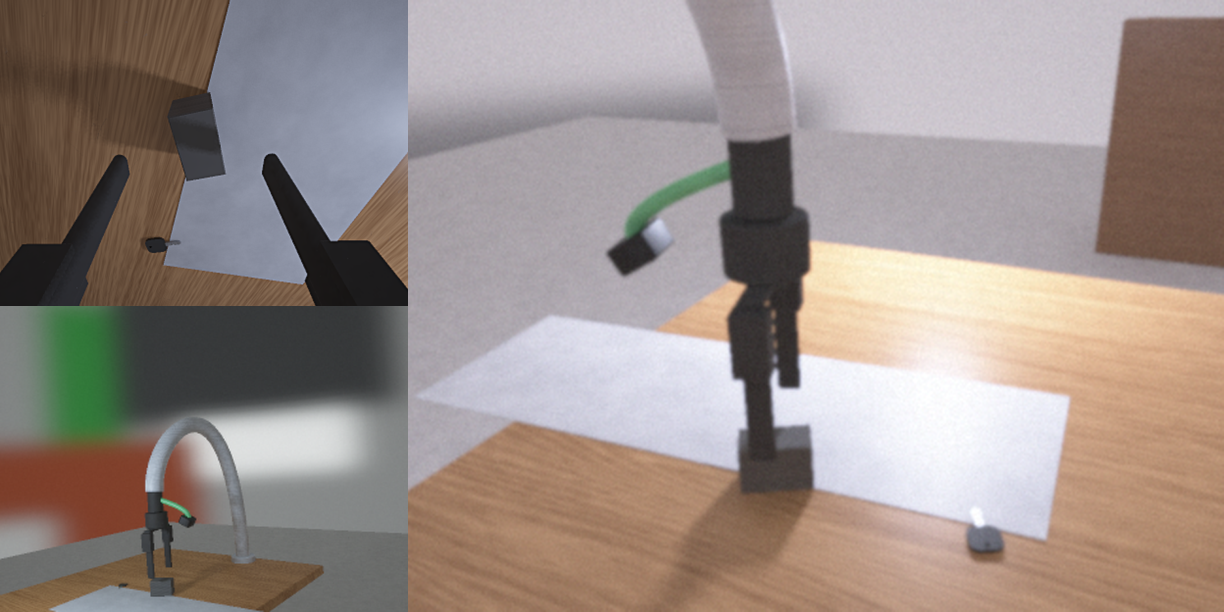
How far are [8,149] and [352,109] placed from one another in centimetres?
34.1

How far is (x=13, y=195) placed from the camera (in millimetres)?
253

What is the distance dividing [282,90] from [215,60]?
0.07 metres

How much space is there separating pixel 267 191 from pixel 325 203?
73 mm

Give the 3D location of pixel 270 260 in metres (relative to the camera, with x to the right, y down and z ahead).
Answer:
(0.093, 0.151, 0.321)

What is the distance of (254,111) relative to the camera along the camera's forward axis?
0.21 metres

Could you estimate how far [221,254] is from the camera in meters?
0.31

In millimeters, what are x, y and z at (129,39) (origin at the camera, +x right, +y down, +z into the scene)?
(-60, -92, 175)

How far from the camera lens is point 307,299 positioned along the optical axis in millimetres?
378

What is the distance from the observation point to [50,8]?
0.532ft

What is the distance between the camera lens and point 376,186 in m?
0.26

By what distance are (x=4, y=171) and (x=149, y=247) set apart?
189 millimetres

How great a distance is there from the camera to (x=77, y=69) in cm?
18.5

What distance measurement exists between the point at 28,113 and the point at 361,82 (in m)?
0.30

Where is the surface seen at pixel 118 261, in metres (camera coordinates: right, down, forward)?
(-0.121, 0.154, 0.318)

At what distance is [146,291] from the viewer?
1.169ft

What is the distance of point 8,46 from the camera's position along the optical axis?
0.17 m

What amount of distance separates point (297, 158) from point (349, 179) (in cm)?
6.9
